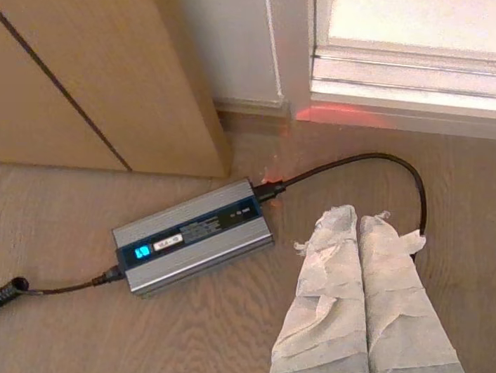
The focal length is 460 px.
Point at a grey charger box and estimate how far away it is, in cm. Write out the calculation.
Position in the image: (178, 242)
Edge pixels: (120, 266), (260, 209)
Apparent span = √((260 - 120)² + (266 - 209)²) = 151 px
Actual span ≈ 22.8 cm
Depth = focal length · actual span / apparent span = 460 · 22.8 / 151 = 69.5 cm
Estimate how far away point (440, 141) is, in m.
0.818
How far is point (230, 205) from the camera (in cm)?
72.3
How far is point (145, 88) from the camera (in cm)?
54.3
